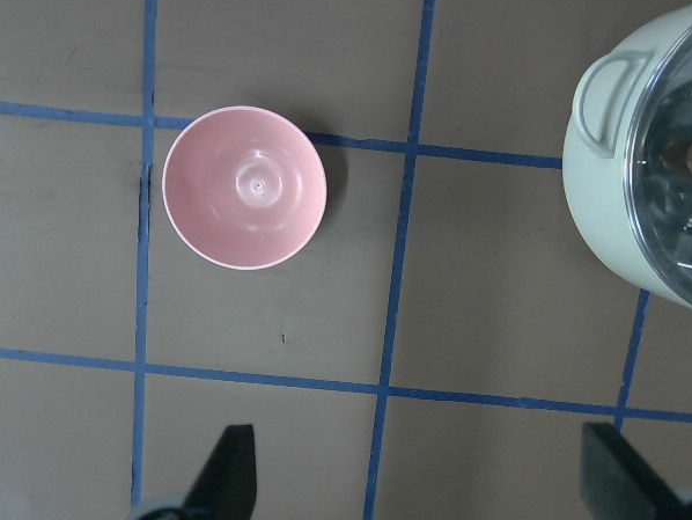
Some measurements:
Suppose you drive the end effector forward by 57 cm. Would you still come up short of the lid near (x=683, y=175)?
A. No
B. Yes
A
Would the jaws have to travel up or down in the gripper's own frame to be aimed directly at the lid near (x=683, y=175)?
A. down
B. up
B
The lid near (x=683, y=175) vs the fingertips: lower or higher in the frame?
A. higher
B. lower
A
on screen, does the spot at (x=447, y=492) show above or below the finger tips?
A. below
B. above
A
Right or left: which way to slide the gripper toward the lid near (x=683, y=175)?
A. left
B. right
B
